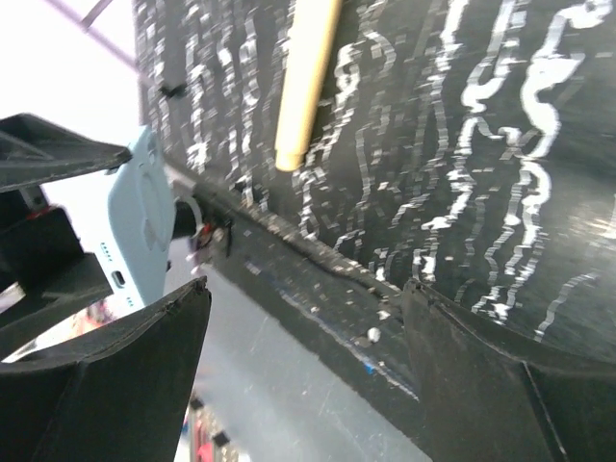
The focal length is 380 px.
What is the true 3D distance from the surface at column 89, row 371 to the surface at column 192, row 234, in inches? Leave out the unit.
23.0
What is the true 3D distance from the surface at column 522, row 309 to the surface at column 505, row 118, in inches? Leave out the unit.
5.3
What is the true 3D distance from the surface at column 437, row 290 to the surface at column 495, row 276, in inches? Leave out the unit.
2.1
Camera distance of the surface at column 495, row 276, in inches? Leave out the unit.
11.1
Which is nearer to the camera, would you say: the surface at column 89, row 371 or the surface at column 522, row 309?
surface at column 89, row 371
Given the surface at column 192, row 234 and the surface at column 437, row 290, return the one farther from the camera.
surface at column 192, row 234
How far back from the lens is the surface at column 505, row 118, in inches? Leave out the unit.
10.0
